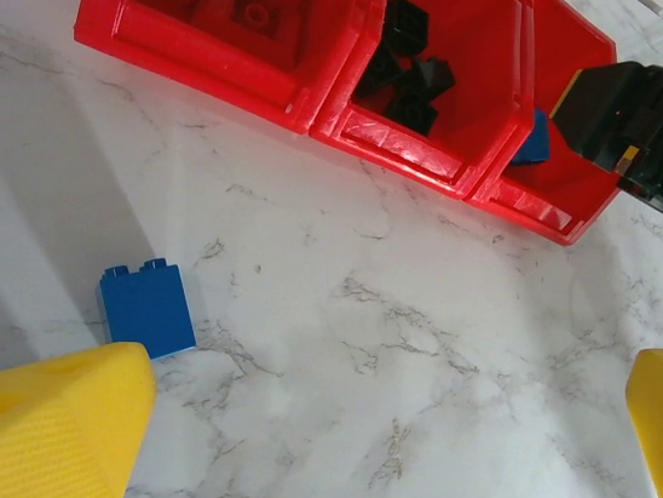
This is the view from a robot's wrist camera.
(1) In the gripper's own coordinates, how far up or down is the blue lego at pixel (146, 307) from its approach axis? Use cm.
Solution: down: 5.9
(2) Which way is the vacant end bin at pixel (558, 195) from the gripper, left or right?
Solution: right
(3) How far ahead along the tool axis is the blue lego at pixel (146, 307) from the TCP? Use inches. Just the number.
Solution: 3.5
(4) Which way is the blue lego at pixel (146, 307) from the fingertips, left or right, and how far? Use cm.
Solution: left: 10.6
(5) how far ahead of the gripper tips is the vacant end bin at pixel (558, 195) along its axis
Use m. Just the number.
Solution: 0.289
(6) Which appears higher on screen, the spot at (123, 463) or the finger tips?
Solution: the finger tips
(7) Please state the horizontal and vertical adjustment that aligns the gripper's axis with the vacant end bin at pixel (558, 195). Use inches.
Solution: right: 5.4, down: 4.0
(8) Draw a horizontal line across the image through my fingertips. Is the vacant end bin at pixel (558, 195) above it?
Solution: yes
